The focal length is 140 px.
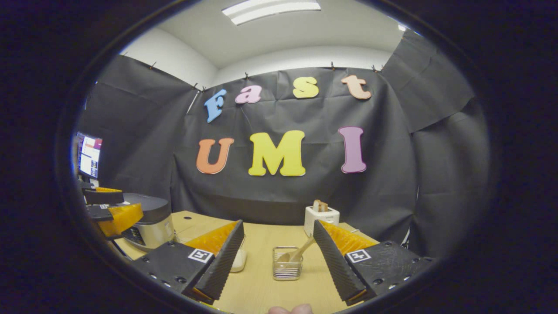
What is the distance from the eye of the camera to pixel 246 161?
0.930m

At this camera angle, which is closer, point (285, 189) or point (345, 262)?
point (345, 262)

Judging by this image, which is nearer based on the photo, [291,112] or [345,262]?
[345,262]

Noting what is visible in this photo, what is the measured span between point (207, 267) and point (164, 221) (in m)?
0.405

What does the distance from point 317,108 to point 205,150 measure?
920 millimetres

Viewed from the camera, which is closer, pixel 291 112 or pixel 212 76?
pixel 291 112

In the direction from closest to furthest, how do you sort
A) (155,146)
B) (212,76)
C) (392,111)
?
(392,111) → (155,146) → (212,76)

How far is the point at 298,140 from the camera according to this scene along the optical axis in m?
0.857

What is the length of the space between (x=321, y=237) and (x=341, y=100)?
1028 mm

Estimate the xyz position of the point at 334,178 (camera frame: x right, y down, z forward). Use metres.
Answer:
(0.321, 0.050, 0.768)

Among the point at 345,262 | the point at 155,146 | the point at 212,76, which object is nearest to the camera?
the point at 345,262

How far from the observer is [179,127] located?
44.30 inches

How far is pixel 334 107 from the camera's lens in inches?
32.95

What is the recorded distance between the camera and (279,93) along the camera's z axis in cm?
99.7

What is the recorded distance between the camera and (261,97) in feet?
3.412

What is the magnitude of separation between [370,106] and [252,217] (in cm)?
116.1

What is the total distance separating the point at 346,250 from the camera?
7.9cm

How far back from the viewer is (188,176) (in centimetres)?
100.3

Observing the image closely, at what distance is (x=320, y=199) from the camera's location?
2.562ft

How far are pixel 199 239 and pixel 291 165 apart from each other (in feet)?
2.522

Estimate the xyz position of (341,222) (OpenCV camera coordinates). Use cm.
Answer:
(38.5, 35.5, 75.5)

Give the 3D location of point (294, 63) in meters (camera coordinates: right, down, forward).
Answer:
(0.228, -1.644, 1.444)

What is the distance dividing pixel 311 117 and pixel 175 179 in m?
1.242
